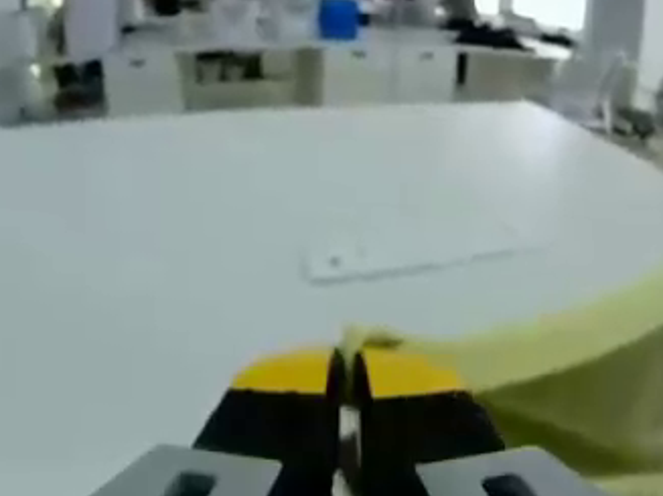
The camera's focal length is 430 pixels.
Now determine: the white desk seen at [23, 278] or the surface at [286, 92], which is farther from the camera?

The surface at [286, 92].

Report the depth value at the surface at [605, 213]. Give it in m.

0.532 m.

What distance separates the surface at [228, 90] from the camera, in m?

4.105 m.

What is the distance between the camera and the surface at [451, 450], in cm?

7.4 cm.

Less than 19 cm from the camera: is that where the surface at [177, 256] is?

No.

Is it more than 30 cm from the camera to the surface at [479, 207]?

Yes.

